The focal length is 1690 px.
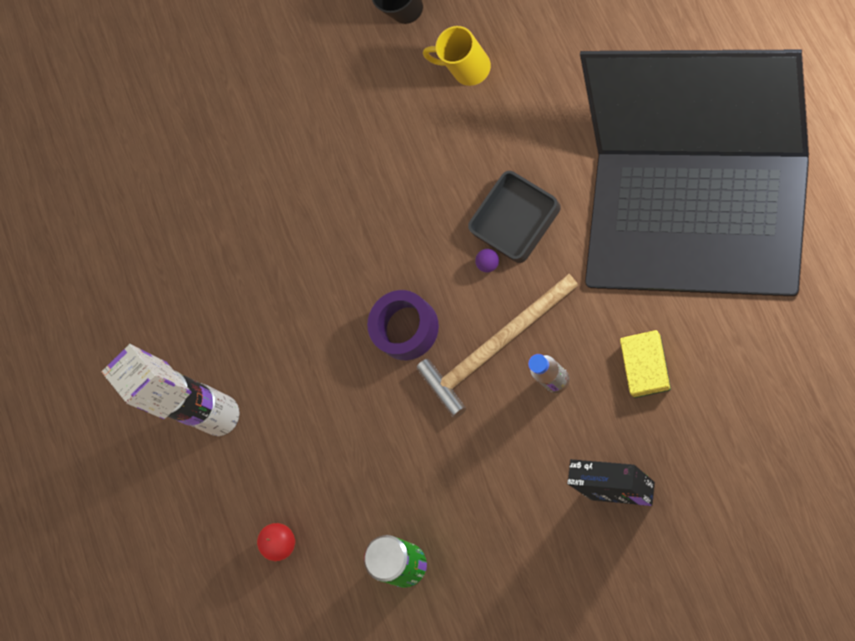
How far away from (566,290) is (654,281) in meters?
0.15

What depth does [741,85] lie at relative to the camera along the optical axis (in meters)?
2.69

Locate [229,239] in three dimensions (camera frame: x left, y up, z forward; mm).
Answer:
(360, 146, 3067)

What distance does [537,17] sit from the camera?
2986 millimetres

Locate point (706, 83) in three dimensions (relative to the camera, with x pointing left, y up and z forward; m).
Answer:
(-0.446, 0.379, 2.699)

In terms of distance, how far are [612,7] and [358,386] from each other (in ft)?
2.60

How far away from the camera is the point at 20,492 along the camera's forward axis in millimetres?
3072

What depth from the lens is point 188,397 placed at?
278.0 centimetres

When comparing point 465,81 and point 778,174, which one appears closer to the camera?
point 778,174

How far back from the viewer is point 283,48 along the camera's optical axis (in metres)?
3.13

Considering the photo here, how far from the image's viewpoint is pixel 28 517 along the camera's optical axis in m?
3.05

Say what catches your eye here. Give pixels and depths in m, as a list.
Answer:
- laptop (698, 170): 2.810 m

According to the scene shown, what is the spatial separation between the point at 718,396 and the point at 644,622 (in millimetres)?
380

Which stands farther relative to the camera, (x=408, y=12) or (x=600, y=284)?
(x=408, y=12)

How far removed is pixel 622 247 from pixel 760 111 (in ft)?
1.04

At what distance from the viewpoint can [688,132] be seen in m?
2.79

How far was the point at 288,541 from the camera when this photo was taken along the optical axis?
2.84 metres

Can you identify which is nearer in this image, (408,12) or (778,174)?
(778,174)
